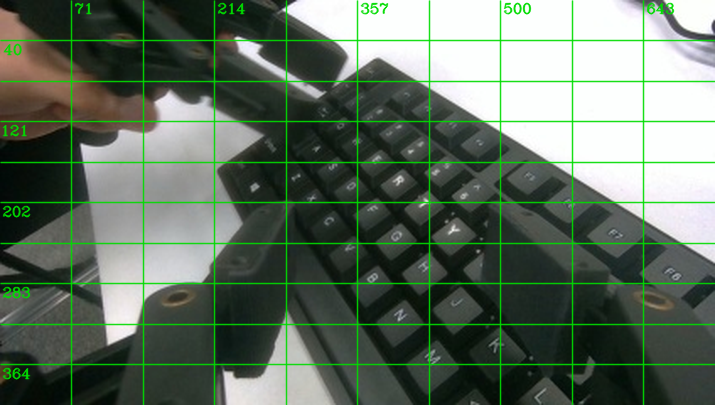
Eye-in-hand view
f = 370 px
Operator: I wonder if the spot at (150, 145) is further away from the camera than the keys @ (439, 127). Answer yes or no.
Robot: yes
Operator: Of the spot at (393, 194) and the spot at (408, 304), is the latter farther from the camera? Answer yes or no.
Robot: no
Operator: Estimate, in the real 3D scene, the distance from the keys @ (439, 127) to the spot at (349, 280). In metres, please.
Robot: About 0.088 metres.
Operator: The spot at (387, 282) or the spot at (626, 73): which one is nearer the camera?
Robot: The spot at (387, 282), I think.
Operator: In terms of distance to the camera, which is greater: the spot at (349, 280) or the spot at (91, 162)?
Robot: The spot at (91, 162) is further.
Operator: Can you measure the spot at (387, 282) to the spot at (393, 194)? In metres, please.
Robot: About 0.042 metres apart.
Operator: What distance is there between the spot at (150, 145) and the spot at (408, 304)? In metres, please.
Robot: Straight line: 0.253 metres.
